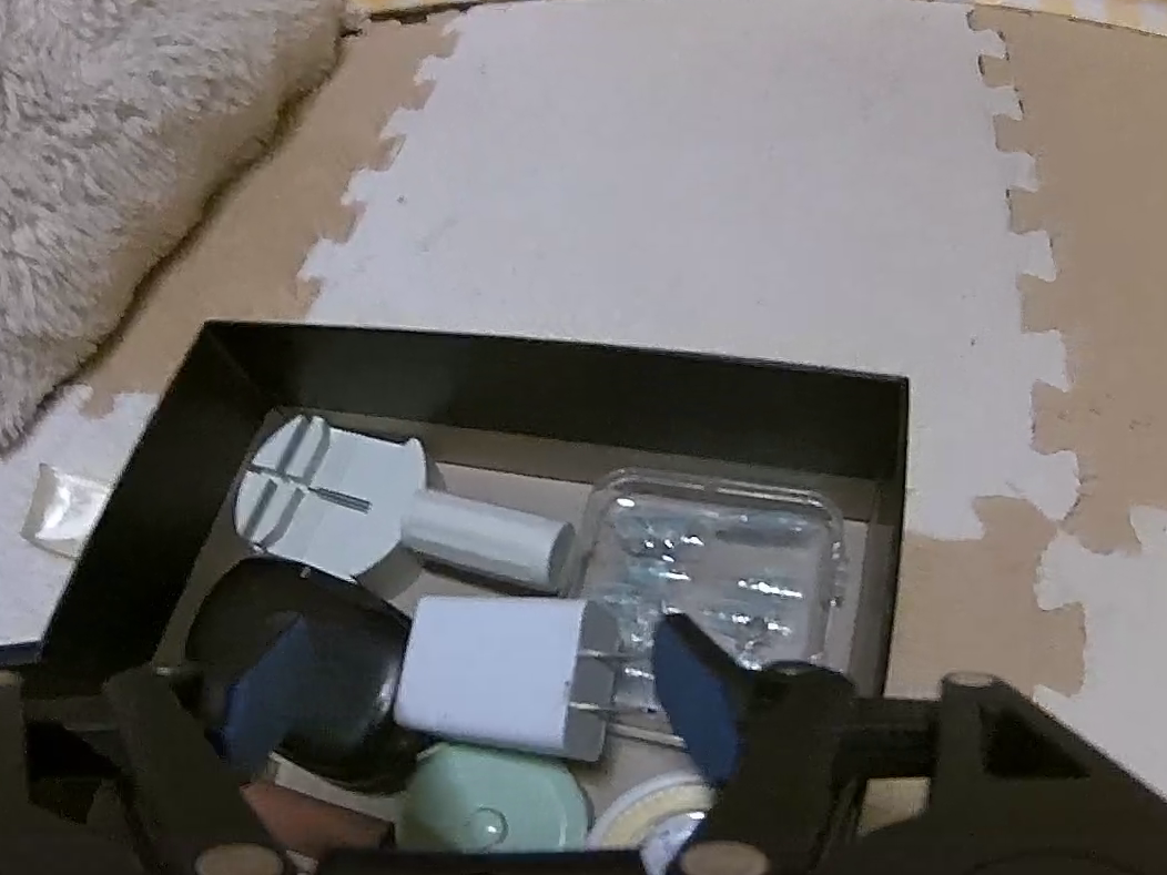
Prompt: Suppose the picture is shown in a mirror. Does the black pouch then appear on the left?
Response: no

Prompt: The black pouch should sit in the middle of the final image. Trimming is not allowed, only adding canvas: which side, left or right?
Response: left

